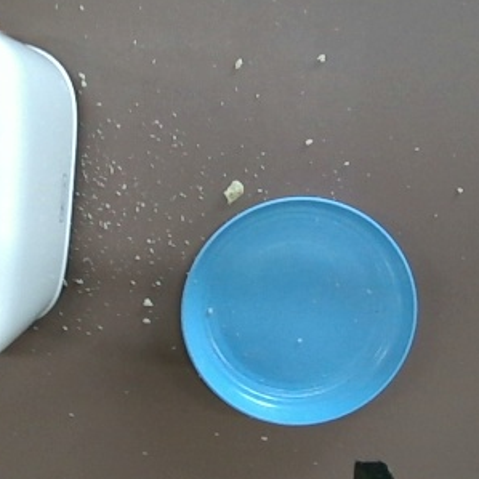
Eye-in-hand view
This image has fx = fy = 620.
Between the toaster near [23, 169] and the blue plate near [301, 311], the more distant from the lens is the blue plate.
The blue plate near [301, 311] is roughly 0.198 m across.
